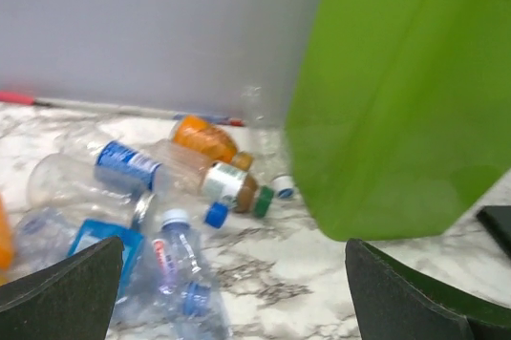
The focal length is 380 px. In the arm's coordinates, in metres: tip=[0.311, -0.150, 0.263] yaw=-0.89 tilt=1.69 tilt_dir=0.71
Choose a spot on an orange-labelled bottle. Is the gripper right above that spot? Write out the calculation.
Orange-labelled bottle: at (193, 133)
Going straight down, the gripper lands: below the picture
Error right in the picture ≈ -0.030 m
Error up in the picture ≈ 0.345 m
Picture right, in the arm's axes = (cos(yaw), sin(yaw)) = (cos(-0.89), sin(-0.89)) = (0.629, -0.777)
Picture up, in the arm's axes = (-sin(yaw), cos(yaw)) = (0.777, 0.629)
Move = error right × picture right + error up × picture up = -0.030 × (0.629, -0.777) + 0.345 × (0.777, 0.629) = (0.249, 0.240) m
Goal = tip + move = (0.311, -0.150) + (0.249, 0.240) = (0.560, 0.090) m
Length of the move = √(0.249² + 0.240²) = 0.346 m
Lined up (within 0.02 m)? 0.346 ≥ 0.02, so no
